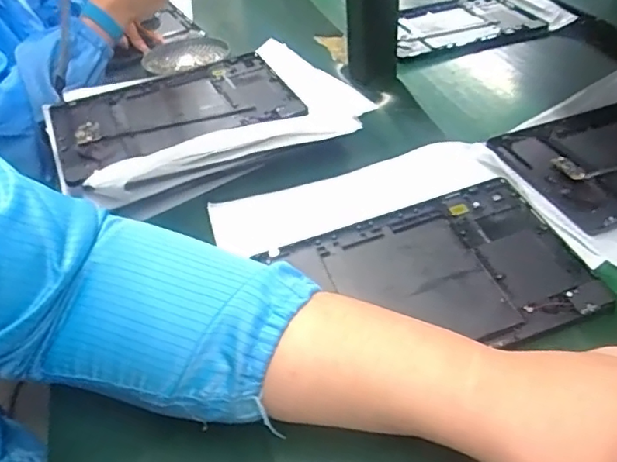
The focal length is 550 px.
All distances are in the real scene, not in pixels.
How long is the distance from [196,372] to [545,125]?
44.6 centimetres

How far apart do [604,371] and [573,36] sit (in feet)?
2.041

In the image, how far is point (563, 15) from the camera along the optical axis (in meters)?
0.768

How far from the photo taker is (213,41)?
30.62 inches

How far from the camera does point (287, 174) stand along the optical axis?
1.705 ft

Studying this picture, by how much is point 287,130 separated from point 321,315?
0.838 ft

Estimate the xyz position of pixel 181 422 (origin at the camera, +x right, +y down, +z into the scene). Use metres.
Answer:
(-0.079, 0.120, 0.348)

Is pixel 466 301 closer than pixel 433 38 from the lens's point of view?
Yes

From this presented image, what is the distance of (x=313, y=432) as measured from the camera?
330 millimetres

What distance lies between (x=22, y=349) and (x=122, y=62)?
21.84 inches

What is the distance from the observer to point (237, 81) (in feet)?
2.015

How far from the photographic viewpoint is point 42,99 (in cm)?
61.9

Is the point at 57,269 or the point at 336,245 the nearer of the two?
the point at 57,269

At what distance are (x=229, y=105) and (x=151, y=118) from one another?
0.265 ft

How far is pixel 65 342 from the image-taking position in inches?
13.49

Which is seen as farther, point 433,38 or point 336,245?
point 433,38

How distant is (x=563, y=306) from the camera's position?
1.246 ft

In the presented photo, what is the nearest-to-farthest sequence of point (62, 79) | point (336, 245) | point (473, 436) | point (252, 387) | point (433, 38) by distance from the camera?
point (473, 436) < point (252, 387) < point (336, 245) < point (62, 79) < point (433, 38)

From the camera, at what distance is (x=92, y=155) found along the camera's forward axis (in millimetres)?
528

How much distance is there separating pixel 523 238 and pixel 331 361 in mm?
219

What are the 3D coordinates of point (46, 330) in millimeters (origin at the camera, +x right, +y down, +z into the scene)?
(-158, 60, 341)

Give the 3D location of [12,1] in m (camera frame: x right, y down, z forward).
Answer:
(-0.394, -0.306, 0.754)

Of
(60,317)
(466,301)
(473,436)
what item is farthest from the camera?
(466,301)
